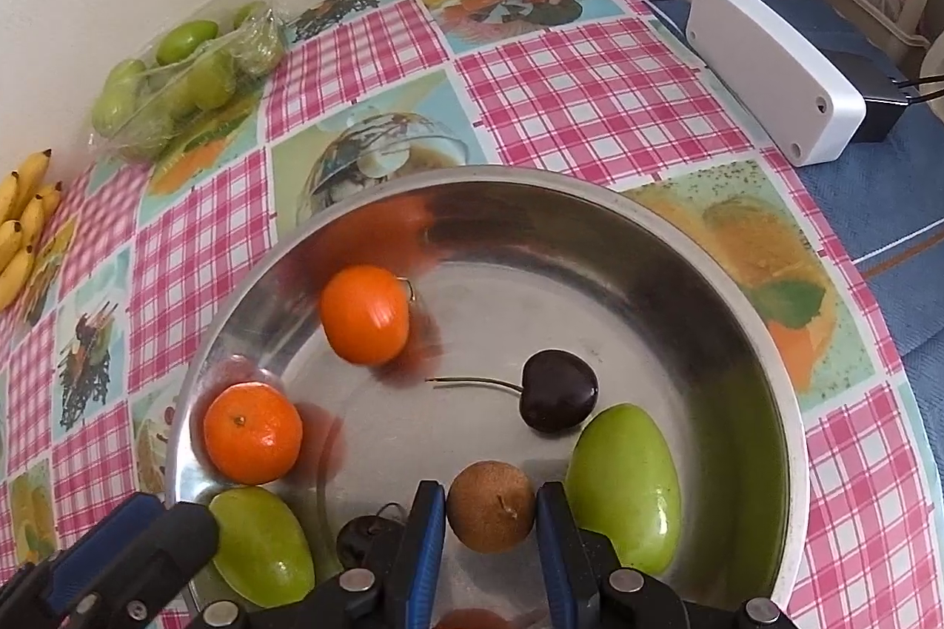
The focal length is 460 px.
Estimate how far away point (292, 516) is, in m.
0.157
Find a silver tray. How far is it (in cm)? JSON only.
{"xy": [515, 265], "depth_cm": 17.5}
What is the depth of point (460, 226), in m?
0.173
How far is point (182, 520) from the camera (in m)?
0.103
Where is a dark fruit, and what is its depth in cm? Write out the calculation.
Location: (560, 388)
Edge pixels: (558, 350), (558, 432)
Apparent size = 432 − 350 = 82 px
True size ≈ 2.7 cm
Distance from the camera = focal length × true size / apparent size = 460 × 2.7 / 82 = 15.1 cm
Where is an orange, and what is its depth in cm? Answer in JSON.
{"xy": [252, 428], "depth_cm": 15.1}
